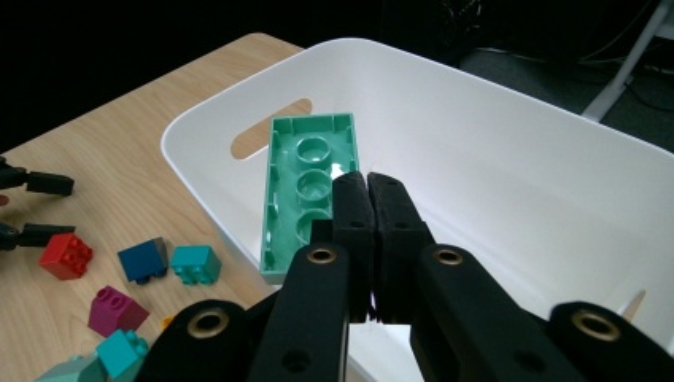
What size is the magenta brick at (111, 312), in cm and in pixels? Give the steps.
Actual size ≈ 3.9 cm
Edges: (93, 302), (136, 328)
Size in the image = √((136 − 93)² + (328 − 302)²) = 50 px
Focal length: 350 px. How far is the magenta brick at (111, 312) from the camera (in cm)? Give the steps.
Distance = focal length × actual size ÷ size in the image = 350 × 3.9 ÷ 50 = 27.3 cm
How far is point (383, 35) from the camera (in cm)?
144.8
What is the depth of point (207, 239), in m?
0.342
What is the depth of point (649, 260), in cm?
19.1
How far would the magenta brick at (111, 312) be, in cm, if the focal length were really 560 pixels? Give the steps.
Distance = focal length × actual size ÷ size in the image = 560 × 3.9 ÷ 50 = 43.7 cm
